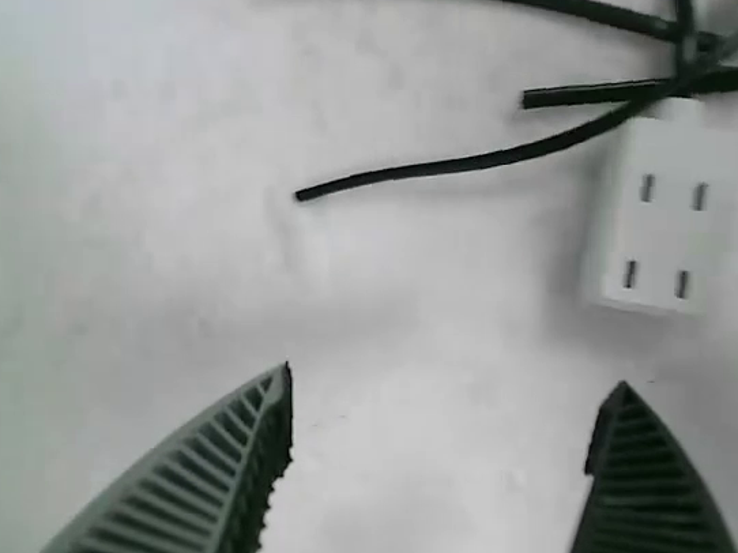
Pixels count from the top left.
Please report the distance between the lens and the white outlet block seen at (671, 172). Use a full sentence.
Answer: The distance from the camera to the white outlet block seen at (671, 172) is 0.168 m.
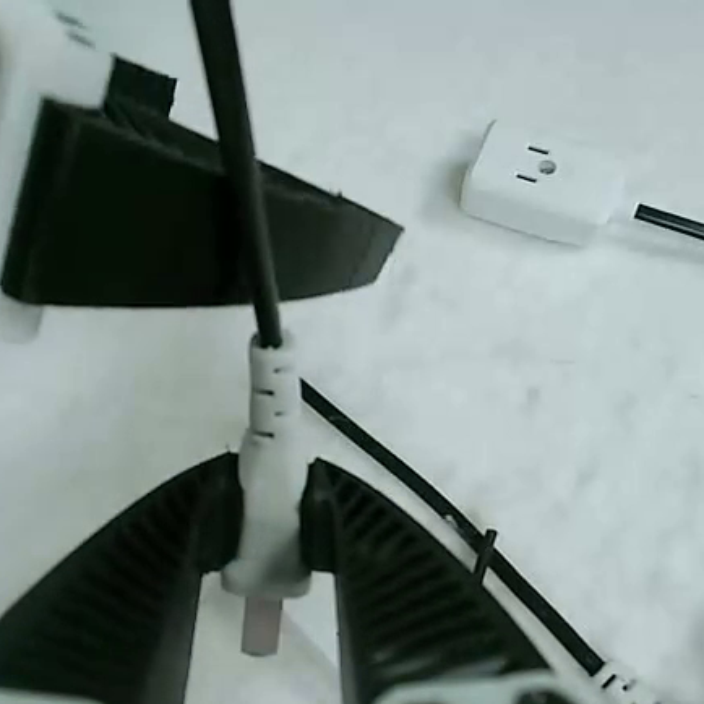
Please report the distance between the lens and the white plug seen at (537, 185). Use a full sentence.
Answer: The distance from the camera to the white plug seen at (537, 185) is 0.255 m.
